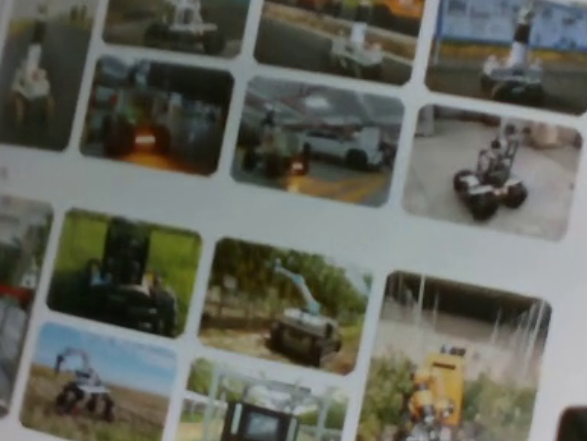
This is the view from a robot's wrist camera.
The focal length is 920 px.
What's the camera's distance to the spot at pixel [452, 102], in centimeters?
The spot at pixel [452, 102] has a depth from the camera of 23.2 cm.

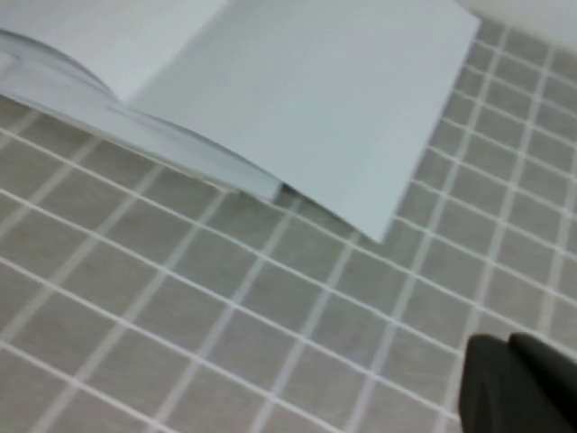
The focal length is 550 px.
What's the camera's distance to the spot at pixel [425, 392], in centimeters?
The spot at pixel [425, 392] has a depth from the camera of 33.1 cm.

